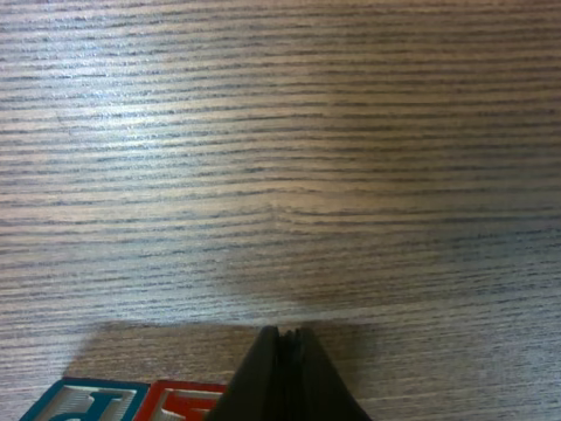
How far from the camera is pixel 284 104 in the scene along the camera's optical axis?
0.335ft

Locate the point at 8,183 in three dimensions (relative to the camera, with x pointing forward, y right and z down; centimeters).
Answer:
(10.8, -7.7, -0.8)

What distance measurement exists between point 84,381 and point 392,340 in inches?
3.78

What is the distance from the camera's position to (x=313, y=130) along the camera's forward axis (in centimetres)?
10.4

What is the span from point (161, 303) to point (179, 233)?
23 millimetres

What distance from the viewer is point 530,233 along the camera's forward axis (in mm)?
108

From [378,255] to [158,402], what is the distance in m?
0.076

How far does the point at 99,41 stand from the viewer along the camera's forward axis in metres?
0.100

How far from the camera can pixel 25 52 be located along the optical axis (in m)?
0.101

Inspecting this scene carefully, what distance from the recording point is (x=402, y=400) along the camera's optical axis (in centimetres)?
11.9

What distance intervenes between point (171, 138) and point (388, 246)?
0.068 meters

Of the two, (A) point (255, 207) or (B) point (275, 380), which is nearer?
(B) point (275, 380)

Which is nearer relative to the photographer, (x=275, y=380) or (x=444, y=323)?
(x=275, y=380)

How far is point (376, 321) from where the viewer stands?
0.374ft

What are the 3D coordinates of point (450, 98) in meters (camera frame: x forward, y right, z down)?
(0.101, 0.046, -0.030)

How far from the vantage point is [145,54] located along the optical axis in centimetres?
10.0

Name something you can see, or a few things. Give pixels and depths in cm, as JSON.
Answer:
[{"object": "red-marked cube", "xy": [185, 402], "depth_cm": 11.0}, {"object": "blue-framed cube", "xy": [81, 401], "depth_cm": 10.9}]
